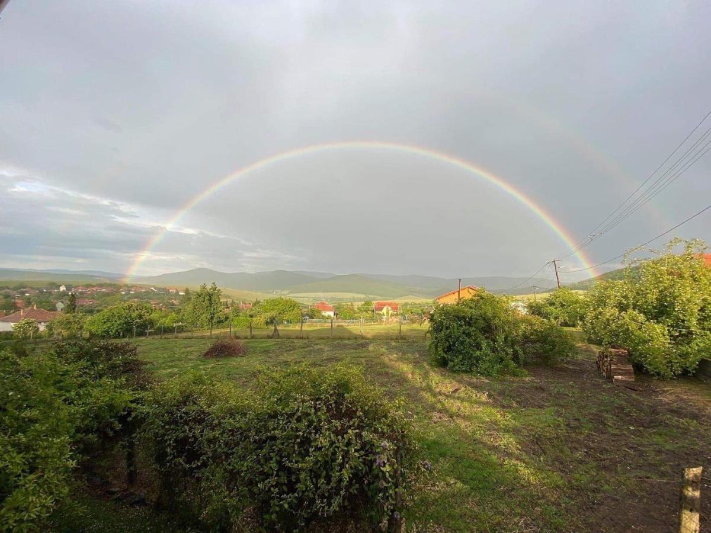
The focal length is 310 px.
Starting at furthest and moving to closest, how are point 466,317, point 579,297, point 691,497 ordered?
point 579,297 > point 466,317 > point 691,497

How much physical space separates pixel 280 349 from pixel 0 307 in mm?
88677

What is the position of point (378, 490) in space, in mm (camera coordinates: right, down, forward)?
(206, 1970, 2738)

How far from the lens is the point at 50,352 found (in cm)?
480

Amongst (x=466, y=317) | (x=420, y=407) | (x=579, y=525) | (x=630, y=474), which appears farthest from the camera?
(x=466, y=317)

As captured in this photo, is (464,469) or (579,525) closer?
(579,525)

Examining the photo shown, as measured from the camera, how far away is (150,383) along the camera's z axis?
199 inches

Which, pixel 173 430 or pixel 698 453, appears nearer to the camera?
pixel 173 430

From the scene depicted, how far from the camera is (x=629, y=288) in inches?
464

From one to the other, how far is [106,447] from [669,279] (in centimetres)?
1567

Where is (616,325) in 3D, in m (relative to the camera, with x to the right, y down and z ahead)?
(9.23, 2.08, 10.99)

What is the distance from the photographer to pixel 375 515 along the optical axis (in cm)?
272

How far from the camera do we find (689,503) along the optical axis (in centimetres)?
302

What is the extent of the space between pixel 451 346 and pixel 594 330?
602 centimetres

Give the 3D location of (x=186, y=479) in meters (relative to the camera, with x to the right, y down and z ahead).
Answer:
(-1.82, 2.30, 3.35)

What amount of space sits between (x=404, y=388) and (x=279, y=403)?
7.62 m

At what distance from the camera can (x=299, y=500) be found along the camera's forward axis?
9.05 feet

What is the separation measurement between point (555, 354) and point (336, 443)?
1352cm

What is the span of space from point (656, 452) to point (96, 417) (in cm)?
894

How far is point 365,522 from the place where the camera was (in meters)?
2.81

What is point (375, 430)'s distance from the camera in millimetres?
2996

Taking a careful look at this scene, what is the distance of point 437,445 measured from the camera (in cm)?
595

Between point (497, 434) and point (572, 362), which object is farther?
point (572, 362)
